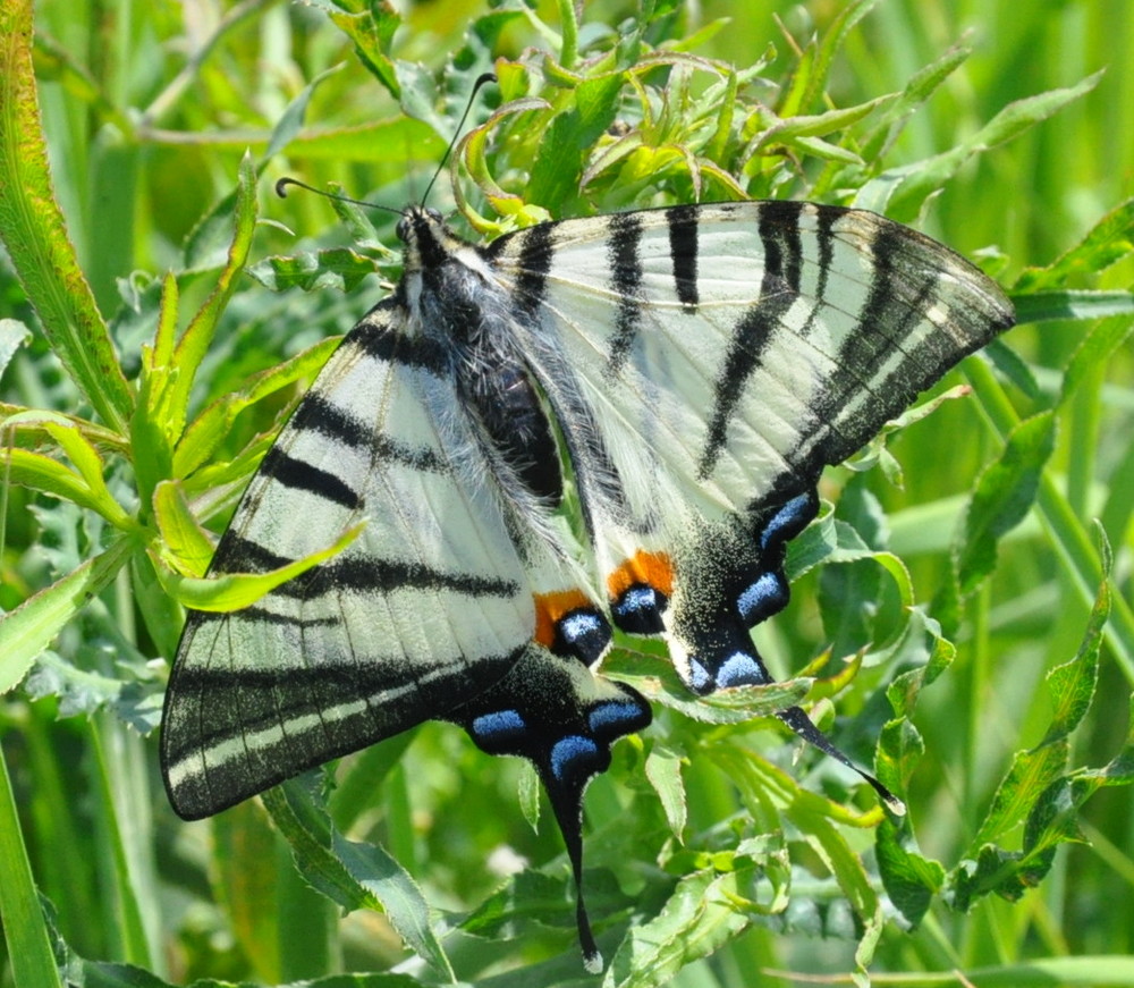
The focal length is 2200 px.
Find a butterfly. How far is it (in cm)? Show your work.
Pixel: (535, 433)
Endpoints: (161, 753), (923, 236)
Size in pixels = √((923 - 161)² + (753 - 236)²) = 921 px
Actual size ≈ 6.9 cm
Distance = focal length × actual size / size in pixels = 2200 × 6.9 / 921 = 16.5 cm
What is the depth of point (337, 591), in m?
0.15
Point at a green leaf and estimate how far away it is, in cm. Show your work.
Pixel: (214, 302)
Endpoints: (169, 431), (251, 159)
Size in pixels = √((251 - 169)² + (431 - 159)²) = 284 px
Actual size ≈ 2.0 cm
Distance = focal length × actual size / size in pixels = 2200 × 2.0 / 284 = 15.5 cm
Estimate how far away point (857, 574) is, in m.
0.18
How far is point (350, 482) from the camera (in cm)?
15.9
